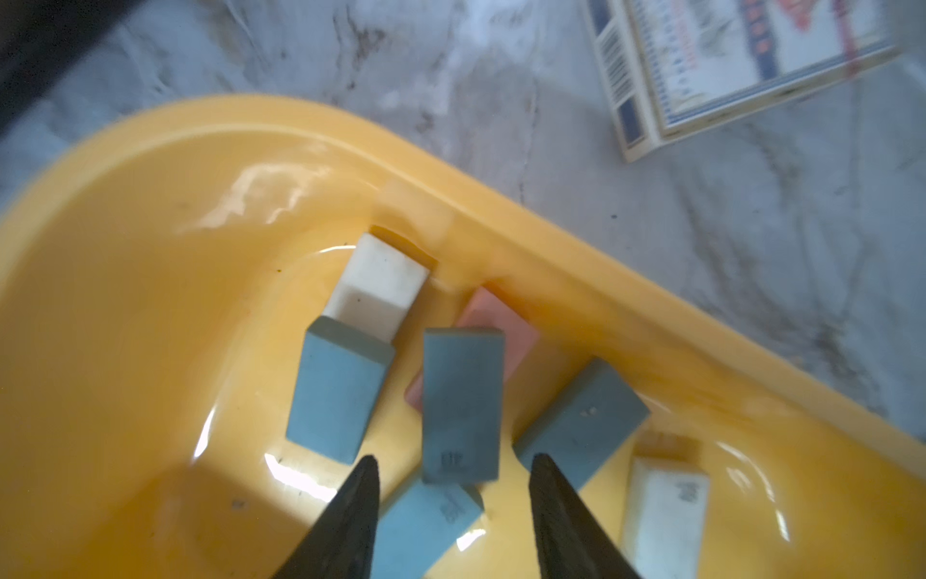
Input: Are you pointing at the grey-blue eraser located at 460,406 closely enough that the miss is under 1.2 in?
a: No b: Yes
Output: b: Yes
